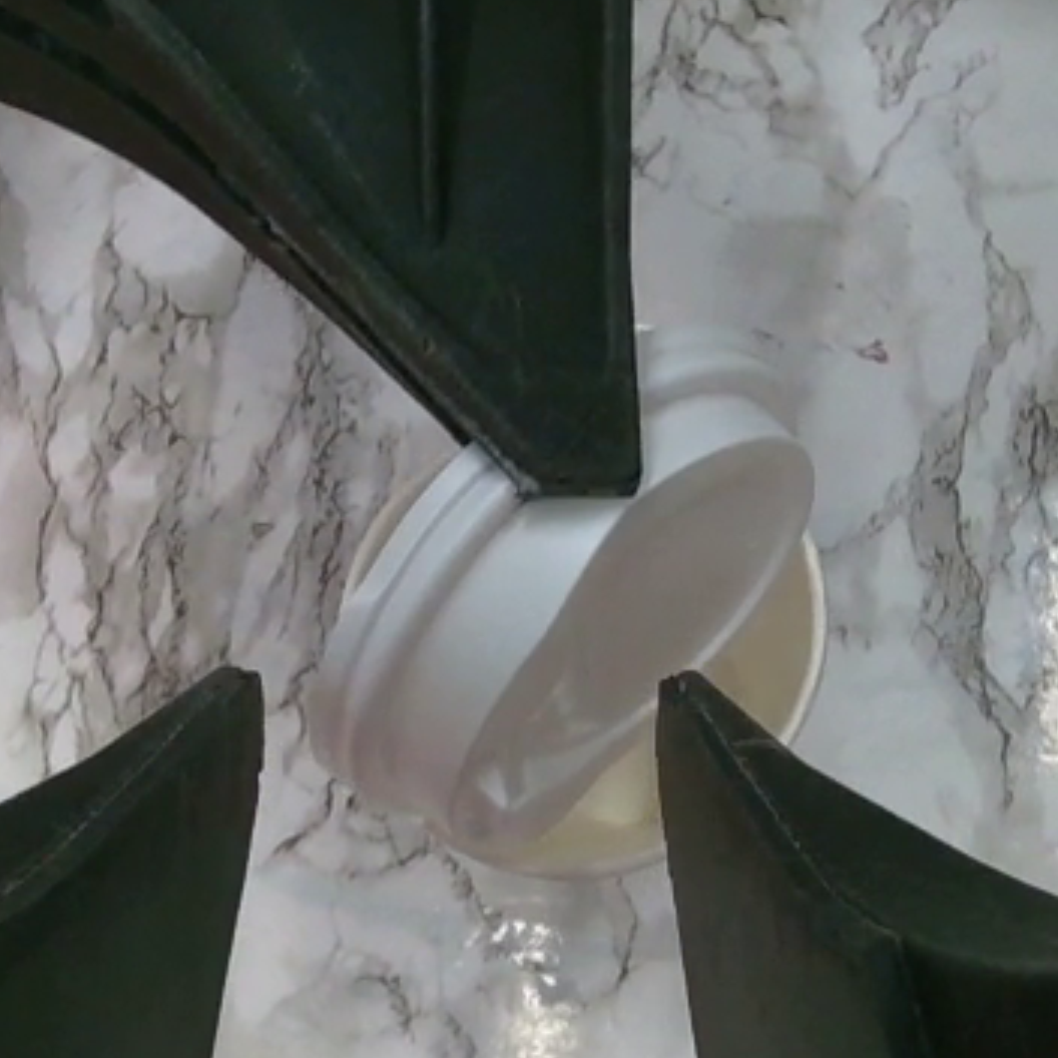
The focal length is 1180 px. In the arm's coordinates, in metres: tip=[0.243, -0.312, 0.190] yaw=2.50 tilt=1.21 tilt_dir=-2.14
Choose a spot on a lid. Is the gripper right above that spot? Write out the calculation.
Lid: at (509, 638)
Going straight down, the gripper lands at: (459, 706)
Offset right in the picture ~ 0.007 m
Offset up in the picture ~ 0.007 m
Picture right, in the arm's axes = (cos(yaw), sin(yaw)) = (cos(2.50), sin(2.50)) = (-0.801, 0.598)
Picture up, in the arm's axes = (-sin(yaw), cos(yaw)) = (-0.598, -0.801)
Move = offset right * picture right + offset up * picture up = 0.007 * (-0.801, 0.598) + 0.007 * (-0.598, -0.801) = (-0.010, -0.001) m
New position = tip + move = (0.243, -0.312) + (-0.010, -0.001) = (0.233, -0.313) m
Length of the move = sqrt((-0.010)**2 + (-0.001)**2) = 0.010 m
Lined up (within 0.02 m)? 0.010 < 0.02, so yes
